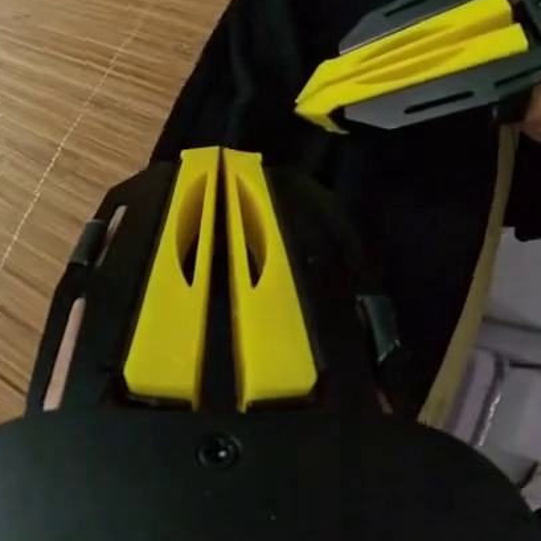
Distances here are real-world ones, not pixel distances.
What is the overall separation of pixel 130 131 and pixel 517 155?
1.023 feet

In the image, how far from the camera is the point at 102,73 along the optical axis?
217 mm

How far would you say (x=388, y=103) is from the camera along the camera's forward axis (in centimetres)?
16.2

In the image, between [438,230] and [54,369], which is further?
[438,230]

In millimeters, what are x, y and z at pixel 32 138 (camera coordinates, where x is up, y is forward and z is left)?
(83, 210, 163)

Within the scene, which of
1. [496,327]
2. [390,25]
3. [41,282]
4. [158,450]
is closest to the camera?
[158,450]

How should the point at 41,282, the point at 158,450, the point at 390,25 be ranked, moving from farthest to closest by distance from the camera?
the point at 41,282 > the point at 390,25 > the point at 158,450

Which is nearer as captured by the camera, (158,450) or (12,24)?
(158,450)

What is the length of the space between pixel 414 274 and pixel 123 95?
0.216 metres

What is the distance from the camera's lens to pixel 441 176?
0.217m

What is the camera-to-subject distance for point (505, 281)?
34.29 inches

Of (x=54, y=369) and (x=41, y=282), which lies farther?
(x=41, y=282)

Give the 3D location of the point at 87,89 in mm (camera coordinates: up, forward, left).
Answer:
(120, 216, 126)

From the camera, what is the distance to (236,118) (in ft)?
0.681

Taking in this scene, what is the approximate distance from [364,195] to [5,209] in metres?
0.229

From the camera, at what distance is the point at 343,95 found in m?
0.172

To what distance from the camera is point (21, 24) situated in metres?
0.213

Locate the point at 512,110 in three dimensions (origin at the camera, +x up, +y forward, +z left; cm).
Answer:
(6.5, 14.4, -11.5)

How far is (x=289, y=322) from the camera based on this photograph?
0.260 feet

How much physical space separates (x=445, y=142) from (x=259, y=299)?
19.7 cm

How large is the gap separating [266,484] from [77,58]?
281 mm

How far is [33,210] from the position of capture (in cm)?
20.8

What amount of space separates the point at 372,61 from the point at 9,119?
0.245 meters
